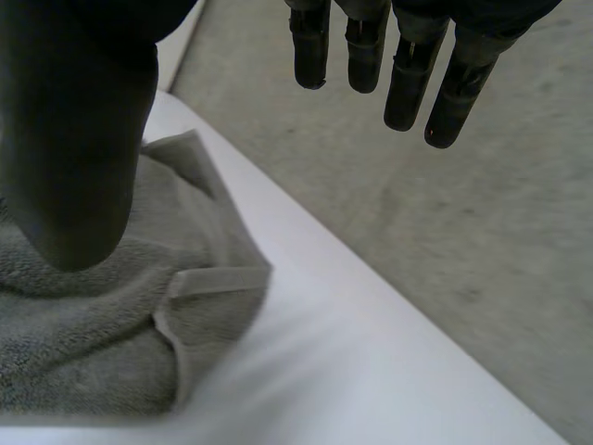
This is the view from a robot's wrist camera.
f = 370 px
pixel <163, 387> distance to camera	23 cm
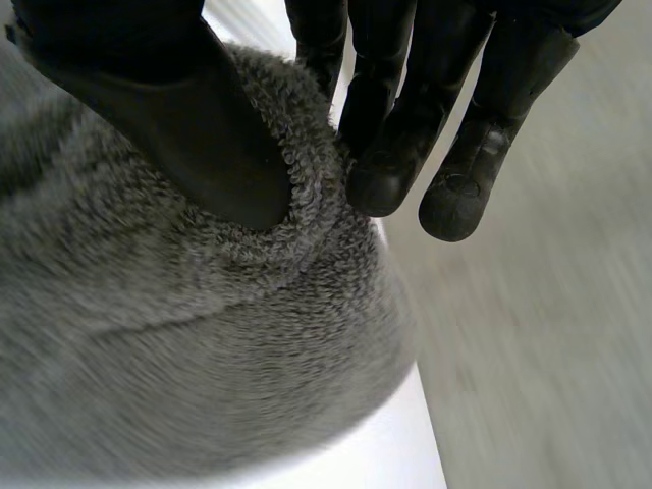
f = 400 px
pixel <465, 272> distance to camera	69 cm
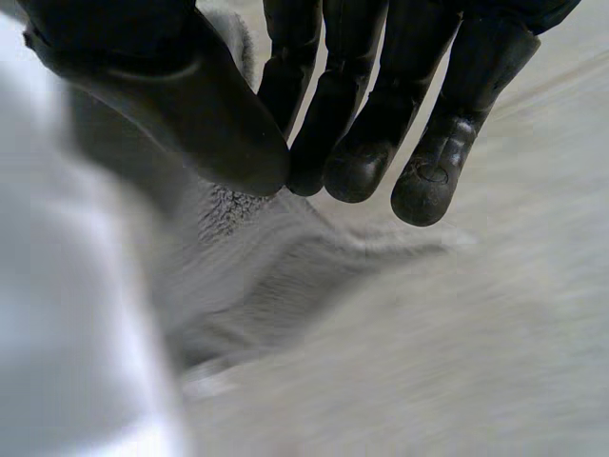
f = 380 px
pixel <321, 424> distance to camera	55 cm
